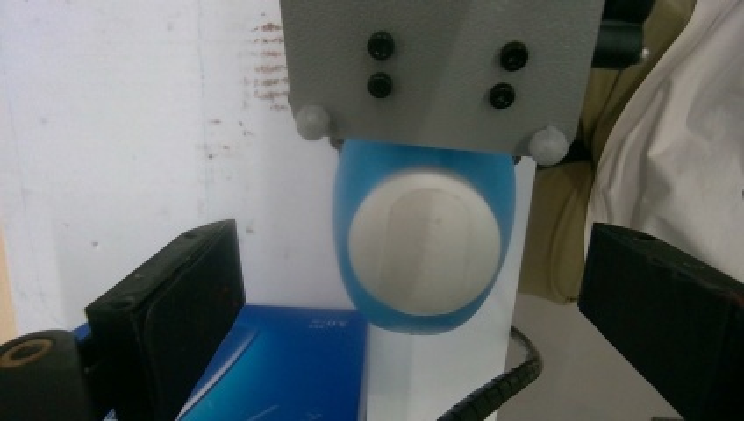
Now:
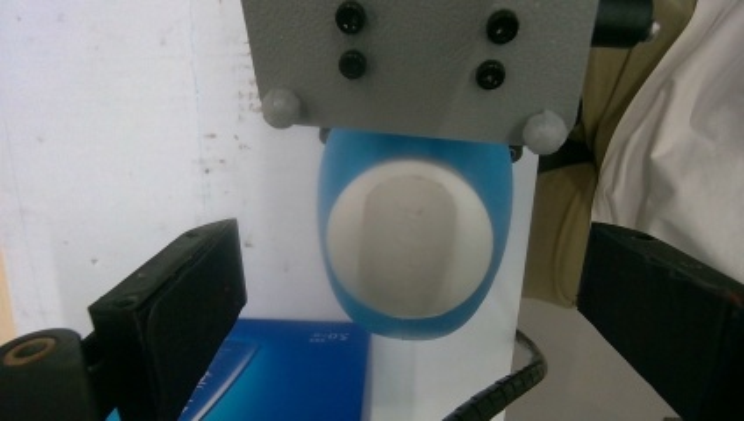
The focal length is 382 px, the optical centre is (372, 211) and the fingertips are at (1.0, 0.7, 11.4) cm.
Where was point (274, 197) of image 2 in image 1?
[276, 184]
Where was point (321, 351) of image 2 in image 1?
[320, 339]
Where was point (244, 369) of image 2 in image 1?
[243, 353]
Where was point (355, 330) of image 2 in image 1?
[355, 318]
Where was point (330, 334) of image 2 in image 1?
[329, 320]
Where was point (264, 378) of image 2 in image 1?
[262, 363]
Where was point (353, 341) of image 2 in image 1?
[352, 330]
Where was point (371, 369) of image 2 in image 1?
[369, 356]
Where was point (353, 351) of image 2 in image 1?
[352, 341]
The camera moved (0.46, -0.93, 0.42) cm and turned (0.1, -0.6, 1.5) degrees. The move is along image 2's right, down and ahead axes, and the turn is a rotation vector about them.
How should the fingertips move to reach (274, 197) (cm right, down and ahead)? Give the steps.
Match in image 1: (276, 184)
Lens distortion: small
Corrected for the turn = (276, 184) rotated by (-0.1, 0.6, -1.5) degrees = (280, 187)
Parallax in y = 187 - 197 = -10 px
Pixels from centre = 187 - 211 = -24 px
Depth = (focal length * move down - pixels from centre * move ahead) / parallax = (382 * (-0.93) - (-24) * 0.42) / (-10) = (-355.26 - (-10.08)) / (-10) = -345.18 / (-10) = 34.5 cm
Right of the camera = (x - centre x) * depth / focal length = (274 - 372) * 34.5 / 382 = -8.9 cm
Down from the camera = (y - centre y) * depth / focal length = (197 - 211) * 34.5 / 382 = -1.3 cm
From the fingertips = (right, down, depth) - fingertips = (-8.9, -1.3, 34.5) - (1.0, 0.7, 11.4) = (-9.9, -2.0, 23.1) cm
Between the fingers? no
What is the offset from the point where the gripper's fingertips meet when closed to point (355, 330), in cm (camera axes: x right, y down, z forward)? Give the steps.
Match in image 1: (355, 318)
Lens distortion: small
Corrected for the turn = (355, 318) rotated by (-0.1, 0.6, -1.5) degrees = (362, 319)
Parallax in y = 319 - 330 = -11 px
Pixels from centre = 319 - 211 = 108 px
Depth = (focal length * move down - pixels from centre * move ahead) / parallax = (382 * (-0.93) - 108 * 0.42) / (-11) = (-355.26 - 45.36) / (-11) = -400.62 / (-11) = 36.4 cm
Right of the camera = (x - centre x) * depth / focal length = (355 - 372) * 36.4 / 382 = -1.6 cm
Down from the camera = (y - centre y) * depth / focal length = (330 - 211) * 36.4 / 382 = 11.3 cm
From the fingertips = (right, down, depth) - fingertips = (-1.6, 11.3, 36.4) - (1.0, 0.7, 11.4) = (-2.6, 10.6, 25.0) cm
Between the fingers? no
